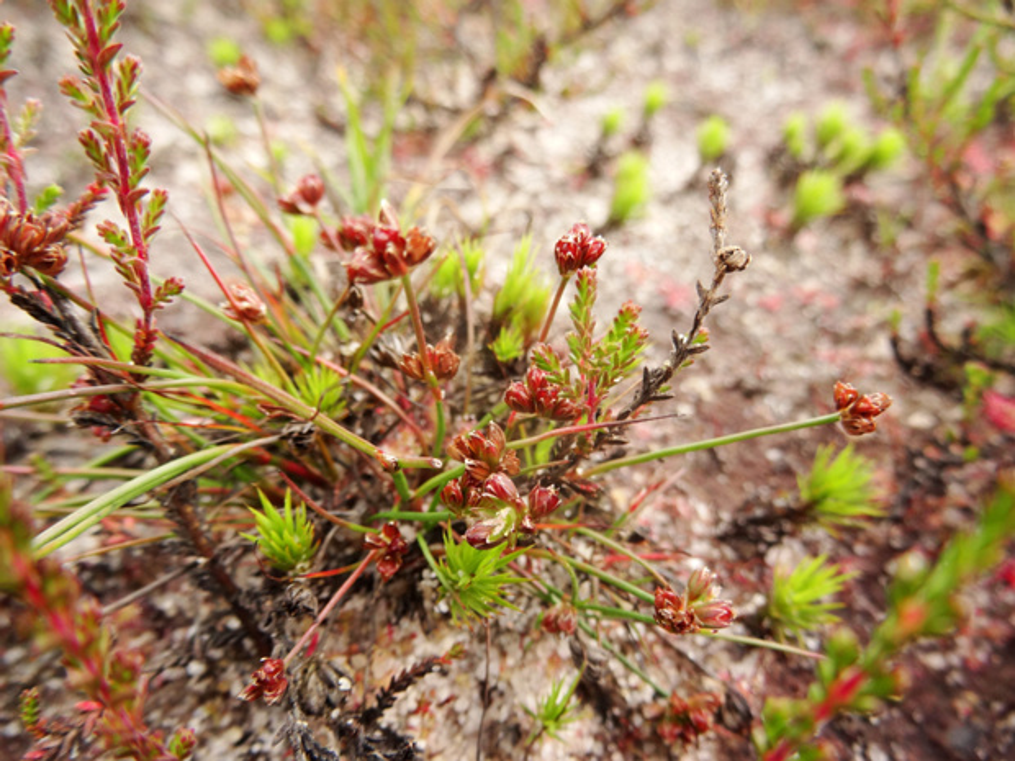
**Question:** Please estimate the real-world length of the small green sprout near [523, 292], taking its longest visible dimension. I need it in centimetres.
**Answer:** 1.1 cm

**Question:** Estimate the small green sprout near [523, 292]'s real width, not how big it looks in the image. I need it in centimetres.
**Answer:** 0.6 cm

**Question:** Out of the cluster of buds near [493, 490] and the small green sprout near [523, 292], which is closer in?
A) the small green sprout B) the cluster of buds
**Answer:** B

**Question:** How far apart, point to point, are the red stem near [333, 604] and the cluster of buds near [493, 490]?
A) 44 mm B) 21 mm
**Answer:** B

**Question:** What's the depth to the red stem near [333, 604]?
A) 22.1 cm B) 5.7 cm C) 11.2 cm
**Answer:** B

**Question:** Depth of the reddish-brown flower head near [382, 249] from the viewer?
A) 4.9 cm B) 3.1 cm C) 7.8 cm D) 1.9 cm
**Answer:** A

